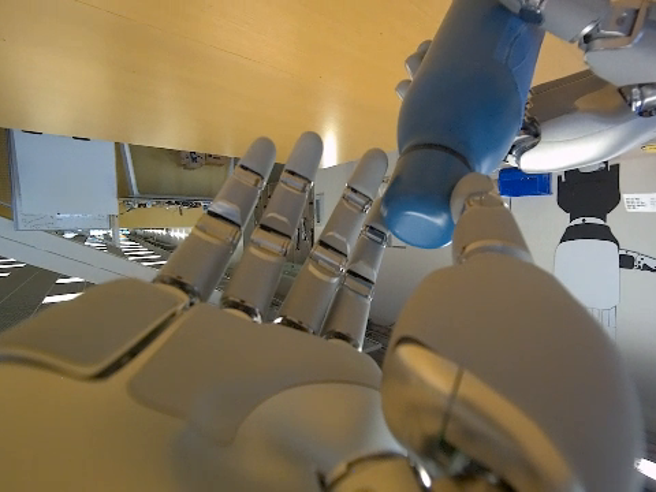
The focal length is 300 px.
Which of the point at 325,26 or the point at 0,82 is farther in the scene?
the point at 0,82

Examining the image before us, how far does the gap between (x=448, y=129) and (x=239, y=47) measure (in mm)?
746

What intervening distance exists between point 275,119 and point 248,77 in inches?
15.42

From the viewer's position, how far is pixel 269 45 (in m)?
0.733

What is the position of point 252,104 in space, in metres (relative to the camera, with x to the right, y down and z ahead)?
(-0.273, -0.474, 1.125)

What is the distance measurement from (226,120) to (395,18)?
2.899 feet

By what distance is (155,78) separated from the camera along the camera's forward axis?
0.904 meters

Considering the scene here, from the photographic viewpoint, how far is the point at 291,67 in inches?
33.02

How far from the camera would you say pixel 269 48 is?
74.6 cm

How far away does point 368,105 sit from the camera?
1147 mm

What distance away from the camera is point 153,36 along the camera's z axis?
69.2 centimetres

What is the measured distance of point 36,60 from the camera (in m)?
0.792

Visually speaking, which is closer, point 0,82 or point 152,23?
point 152,23

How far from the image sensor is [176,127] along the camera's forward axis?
1.397 meters

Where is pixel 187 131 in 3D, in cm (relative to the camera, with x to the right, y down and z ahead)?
(-65.7, -49.5, 146.8)

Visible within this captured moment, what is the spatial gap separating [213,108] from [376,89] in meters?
0.611

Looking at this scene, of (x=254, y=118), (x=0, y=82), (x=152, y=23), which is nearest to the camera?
(x=152, y=23)

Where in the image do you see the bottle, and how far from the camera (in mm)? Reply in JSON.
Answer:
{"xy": [468, 96], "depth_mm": 162}
